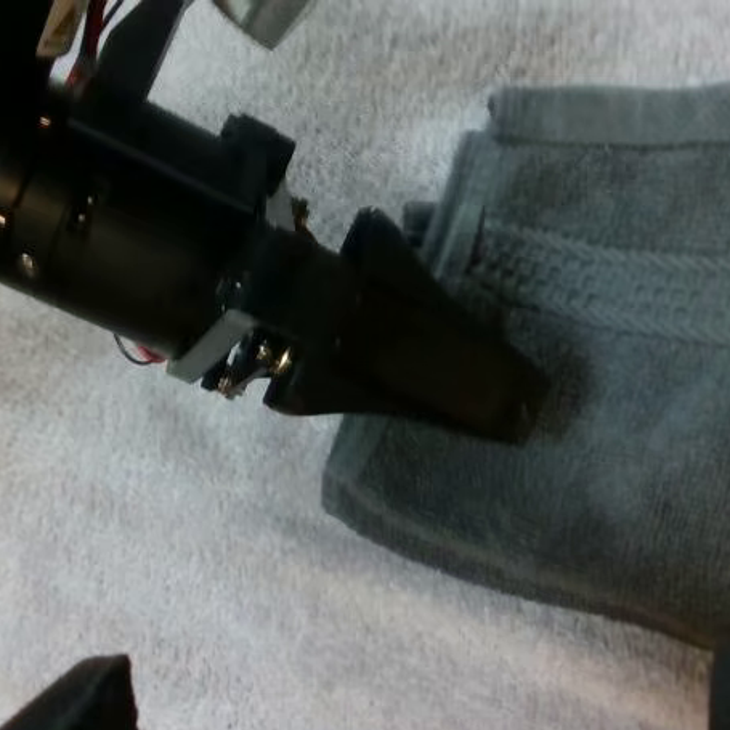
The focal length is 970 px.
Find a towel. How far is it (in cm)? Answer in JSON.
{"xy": [679, 401], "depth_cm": 29.8}
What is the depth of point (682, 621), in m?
0.287
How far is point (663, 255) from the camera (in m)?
0.308
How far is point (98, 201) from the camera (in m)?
0.226
